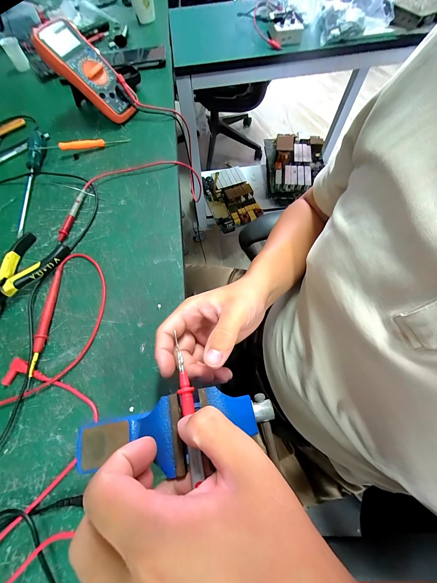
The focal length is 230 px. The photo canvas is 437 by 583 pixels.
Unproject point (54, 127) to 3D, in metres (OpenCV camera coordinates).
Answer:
(-0.335, -0.334, 0.464)

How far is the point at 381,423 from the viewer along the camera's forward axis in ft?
0.686

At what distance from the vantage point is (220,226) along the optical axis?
3.437ft

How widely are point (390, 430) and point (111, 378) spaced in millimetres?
282

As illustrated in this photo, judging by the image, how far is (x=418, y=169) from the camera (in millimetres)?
177

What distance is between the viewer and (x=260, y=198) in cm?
110.0

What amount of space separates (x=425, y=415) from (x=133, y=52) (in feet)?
3.046

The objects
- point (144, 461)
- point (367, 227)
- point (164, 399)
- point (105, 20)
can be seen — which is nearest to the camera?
point (144, 461)

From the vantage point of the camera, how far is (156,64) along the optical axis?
0.540 meters

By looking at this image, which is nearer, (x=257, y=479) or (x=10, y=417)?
(x=257, y=479)

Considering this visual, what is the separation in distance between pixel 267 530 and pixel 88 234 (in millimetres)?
391

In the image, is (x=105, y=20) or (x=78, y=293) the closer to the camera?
(x=78, y=293)

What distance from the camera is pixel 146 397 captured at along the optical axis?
0.264 meters

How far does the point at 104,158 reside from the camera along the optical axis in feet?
1.402

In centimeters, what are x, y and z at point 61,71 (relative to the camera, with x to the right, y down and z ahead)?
(-28.8, -40.2, 41.4)

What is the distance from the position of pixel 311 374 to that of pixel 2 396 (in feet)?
1.214

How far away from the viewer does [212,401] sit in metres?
0.176

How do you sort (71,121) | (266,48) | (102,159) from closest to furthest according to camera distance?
(102,159)
(71,121)
(266,48)

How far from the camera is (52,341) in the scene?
0.972ft

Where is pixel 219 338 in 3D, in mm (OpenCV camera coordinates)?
(1, 40, 204)

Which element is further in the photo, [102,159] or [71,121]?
[71,121]

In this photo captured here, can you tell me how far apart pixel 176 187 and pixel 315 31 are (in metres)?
0.636
